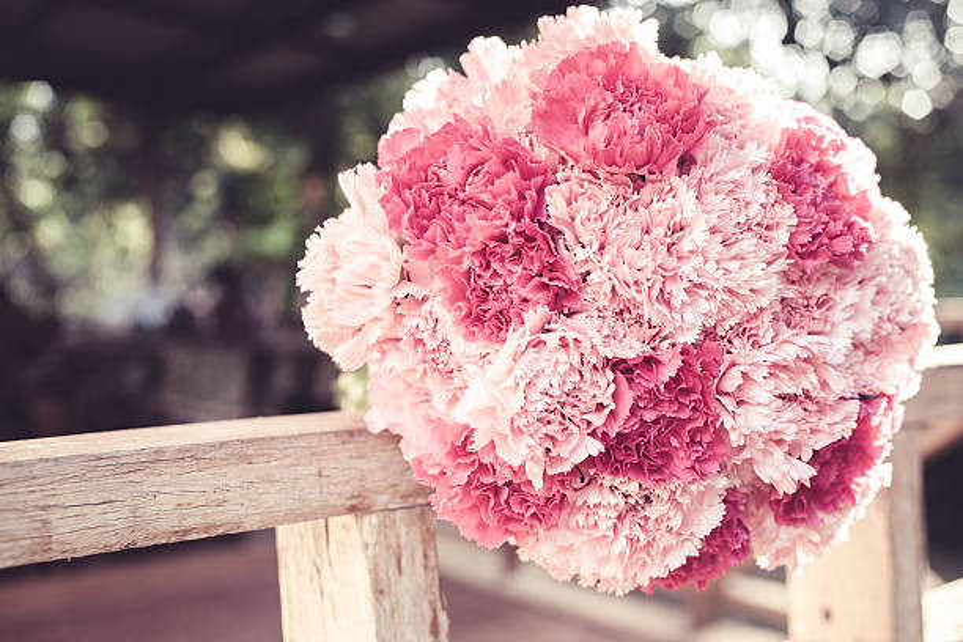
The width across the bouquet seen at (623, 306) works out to 235 millimetres.
